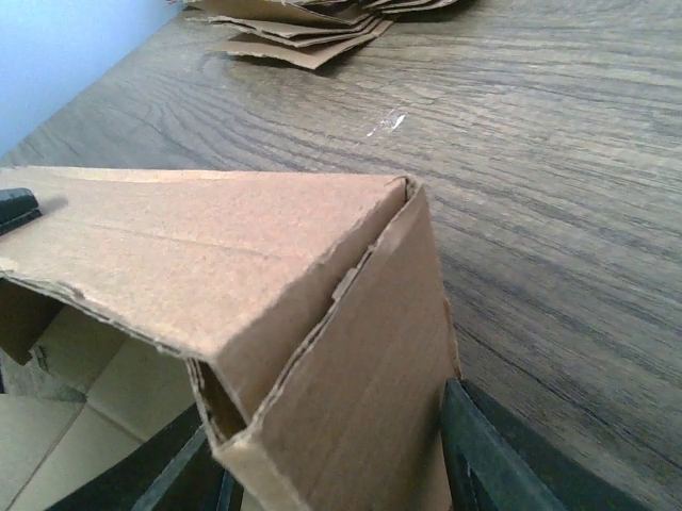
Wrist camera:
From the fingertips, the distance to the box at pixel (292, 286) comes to 4.9 cm.
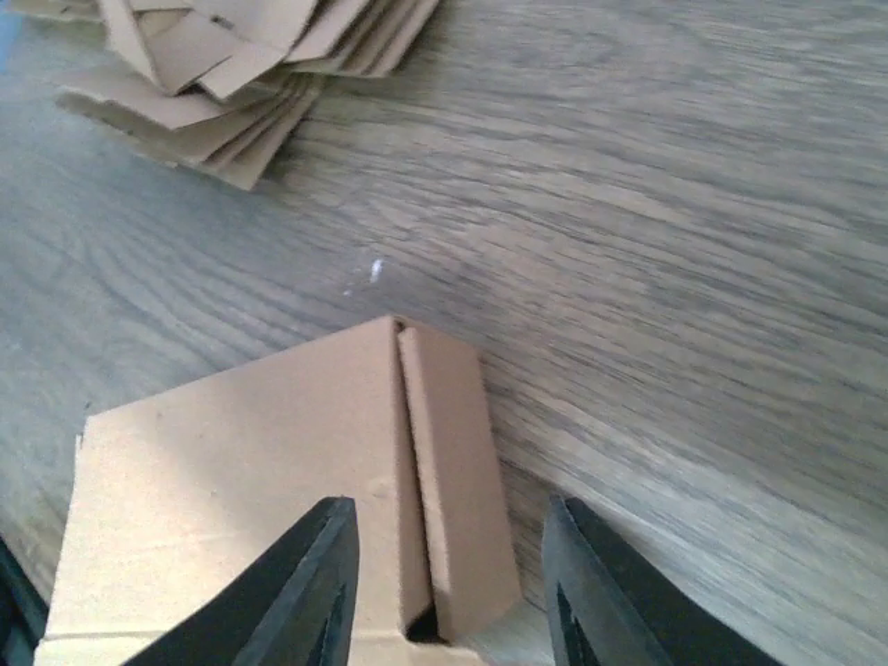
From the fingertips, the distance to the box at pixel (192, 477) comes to 13.8 cm.
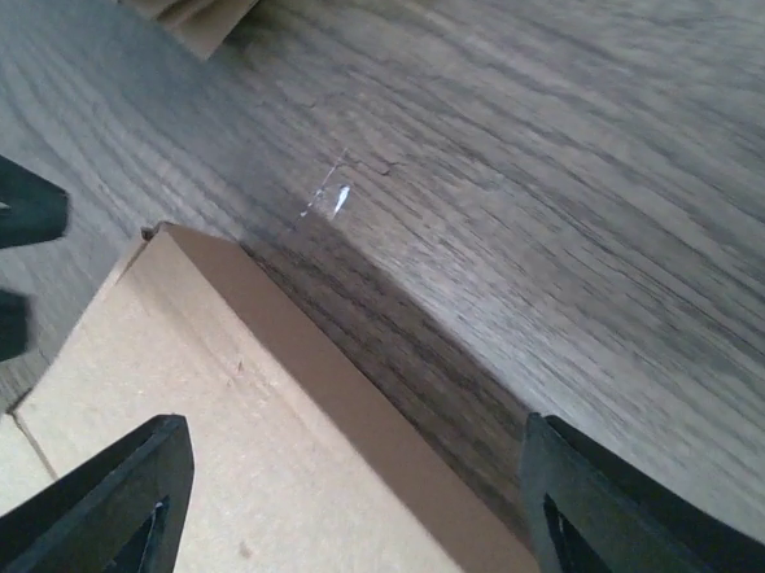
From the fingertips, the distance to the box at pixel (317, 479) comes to 5.2 cm.
